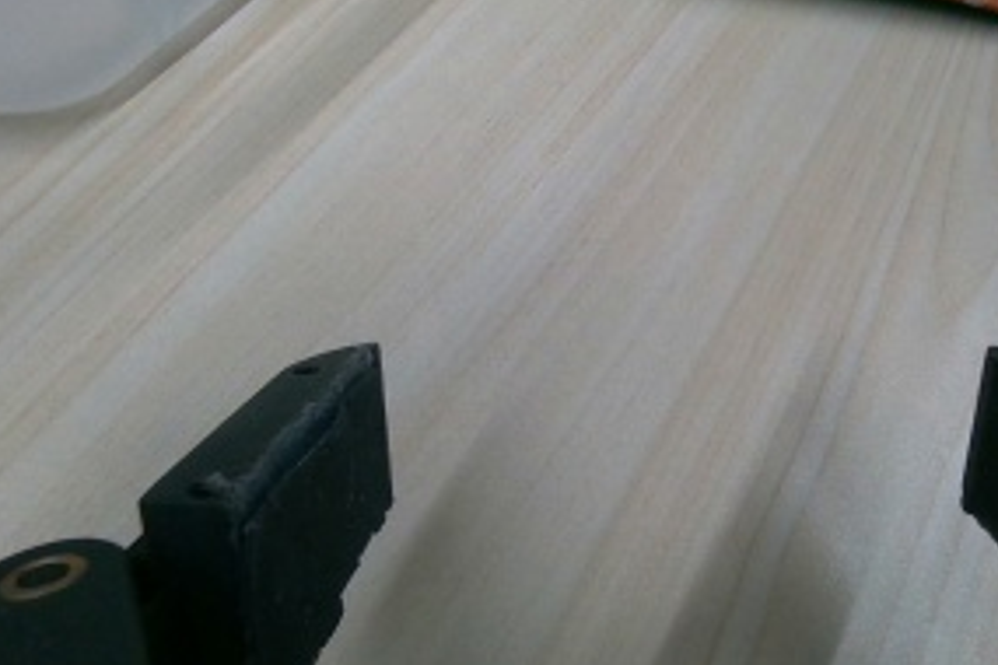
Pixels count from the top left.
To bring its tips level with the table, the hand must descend 0.017 meters.
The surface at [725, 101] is 0.000 meters above the table.
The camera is 0.122 meters above the table.
